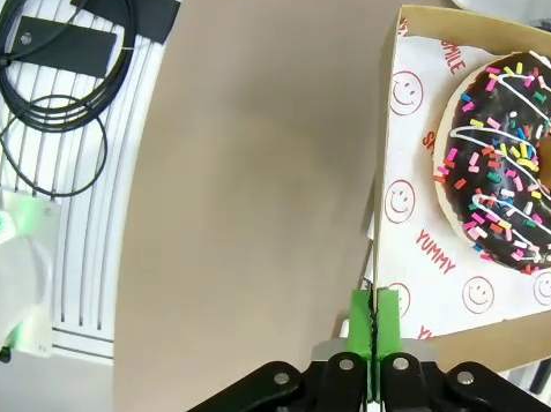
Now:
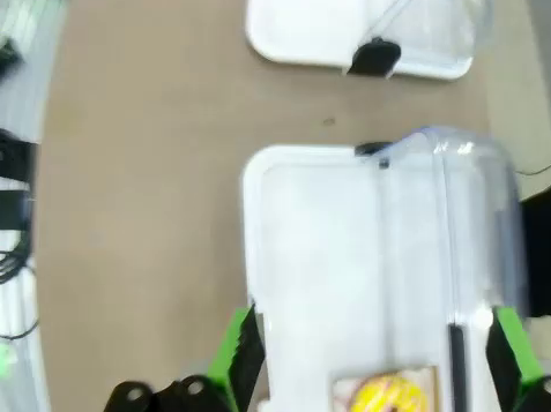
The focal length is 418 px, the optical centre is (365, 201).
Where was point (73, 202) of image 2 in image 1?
[211, 76]
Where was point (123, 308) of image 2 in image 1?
[239, 202]
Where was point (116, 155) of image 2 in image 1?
[274, 39]
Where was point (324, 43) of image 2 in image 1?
[495, 2]
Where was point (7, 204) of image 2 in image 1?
[91, 46]
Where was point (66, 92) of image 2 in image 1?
out of view
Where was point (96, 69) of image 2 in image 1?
out of view
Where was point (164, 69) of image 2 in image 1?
out of view
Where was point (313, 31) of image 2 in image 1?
out of view
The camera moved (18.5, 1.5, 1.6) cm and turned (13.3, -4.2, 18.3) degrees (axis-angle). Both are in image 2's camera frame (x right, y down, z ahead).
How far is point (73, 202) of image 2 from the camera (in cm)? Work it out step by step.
Match in image 1: (211, 76)
Lens distortion: too large to triangulate
Estimated depth: about 38.4 cm
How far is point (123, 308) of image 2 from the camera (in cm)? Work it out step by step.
Match in image 1: (239, 202)
Lens distortion: too large to triangulate
Estimated depth: about 38.9 cm
